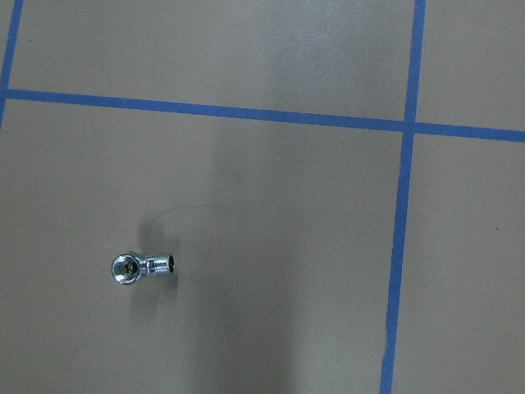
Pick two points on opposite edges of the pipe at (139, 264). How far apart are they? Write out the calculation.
Physical span: about 4.9 cm
Edge pixels: (112, 272), (172, 256)
Span in the image = sqrt((172 - 112)^2 + (272 - 256)^2) = 62 px
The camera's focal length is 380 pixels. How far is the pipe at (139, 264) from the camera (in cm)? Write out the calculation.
Depth = focal length * physical span / span in the image = 380 * 4.9 / 62 = 30.0 cm
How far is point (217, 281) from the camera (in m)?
0.353
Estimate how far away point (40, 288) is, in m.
0.365
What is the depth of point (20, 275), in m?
0.367
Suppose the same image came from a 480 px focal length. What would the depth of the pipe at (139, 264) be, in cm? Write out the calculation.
Depth = focal length * physical span / span in the image = 480 * 4.9 / 62 = 37.9 cm
